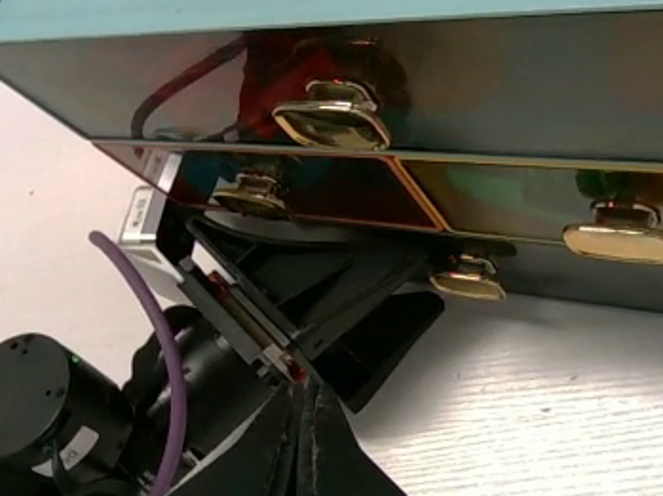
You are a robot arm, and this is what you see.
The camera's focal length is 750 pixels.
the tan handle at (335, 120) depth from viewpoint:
24.7 centimeters.
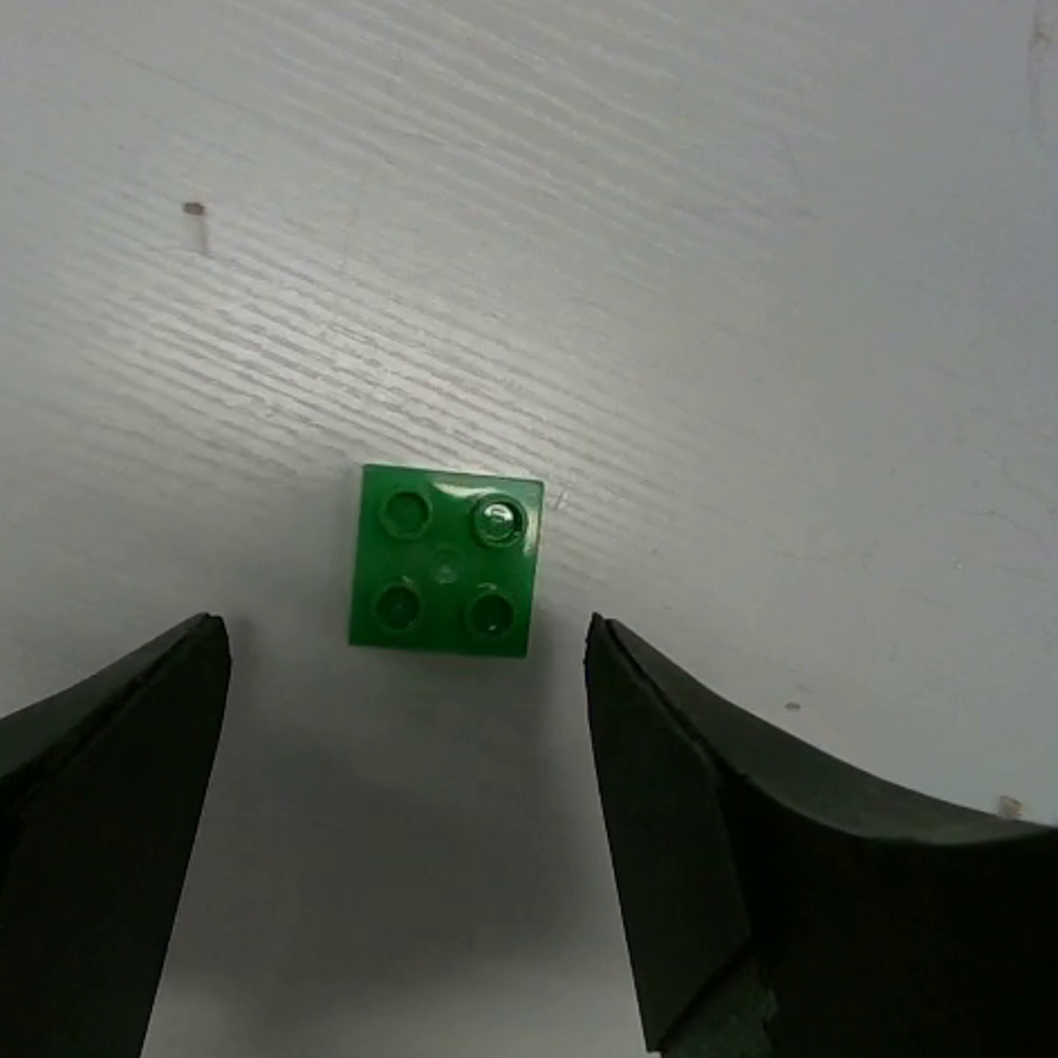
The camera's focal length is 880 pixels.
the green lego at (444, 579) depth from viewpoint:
15.4 centimeters.
